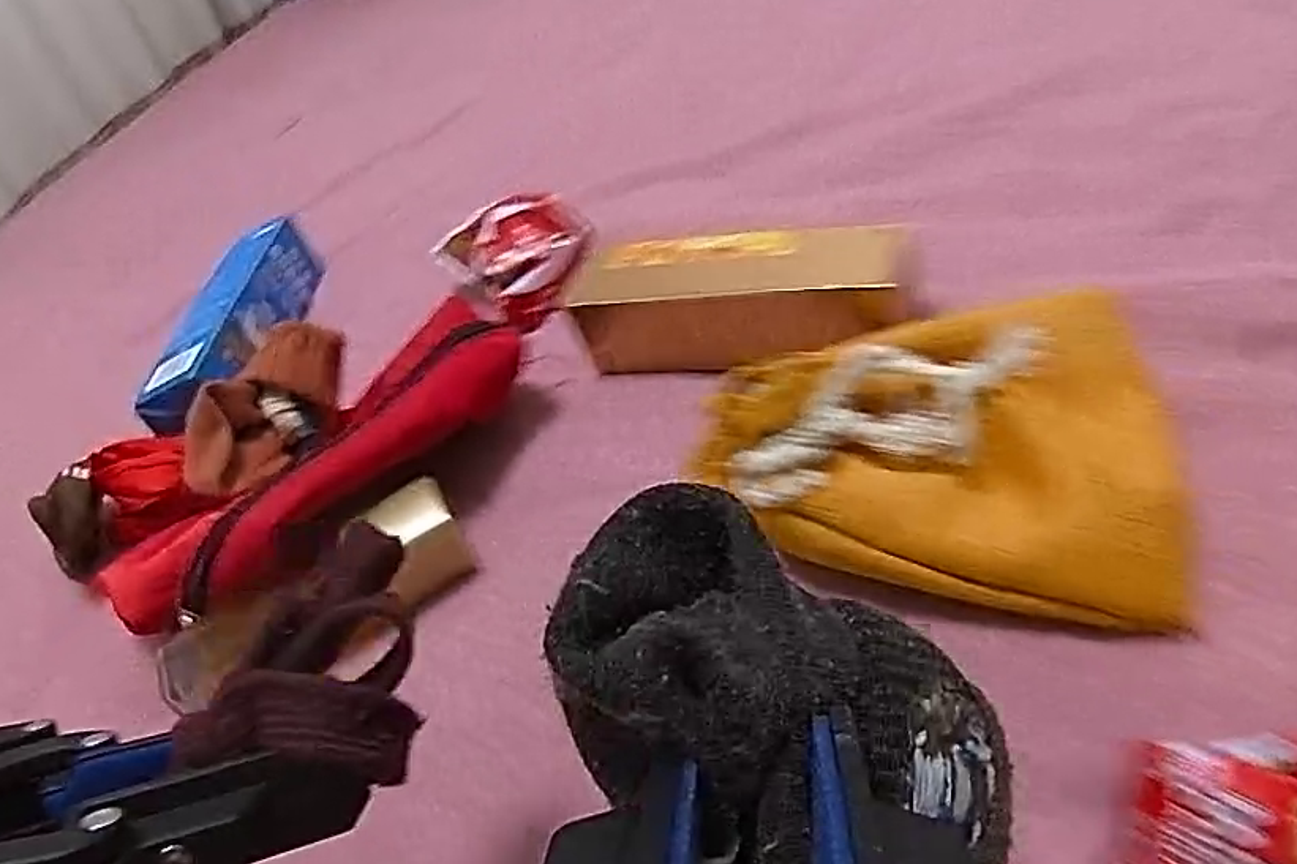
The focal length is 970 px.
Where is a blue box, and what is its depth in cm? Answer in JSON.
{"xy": [231, 297], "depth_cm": 45.2}
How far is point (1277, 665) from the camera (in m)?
0.211
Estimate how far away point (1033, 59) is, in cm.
46.5
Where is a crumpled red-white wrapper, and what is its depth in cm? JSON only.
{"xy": [518, 242], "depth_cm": 42.2}
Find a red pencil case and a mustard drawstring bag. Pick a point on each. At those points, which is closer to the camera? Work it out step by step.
Red pencil case: at (343, 465), depth: about 30.0 cm
Mustard drawstring bag: at (975, 465), depth: about 24.8 cm
Depths: 24.8 < 30.0
Closer to the camera: mustard drawstring bag
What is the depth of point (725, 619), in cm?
11.7
